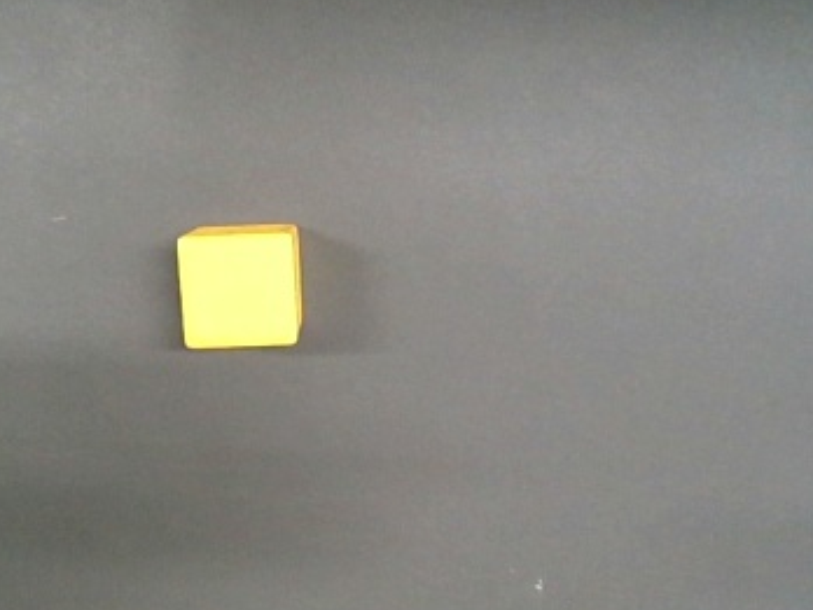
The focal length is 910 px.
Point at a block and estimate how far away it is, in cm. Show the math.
Pixel: (239, 272)
Edge pixels: (237, 225), (243, 346)
Span in the image = √((243 − 237)² + (346 − 225)²) = 121 px
Actual span ≈ 5.3 cm
Distance = focal length × actual span / span in the image = 910 × 5.3 / 121 = 39.9 cm
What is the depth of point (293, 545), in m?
0.474
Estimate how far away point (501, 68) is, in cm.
42.9
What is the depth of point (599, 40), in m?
0.427
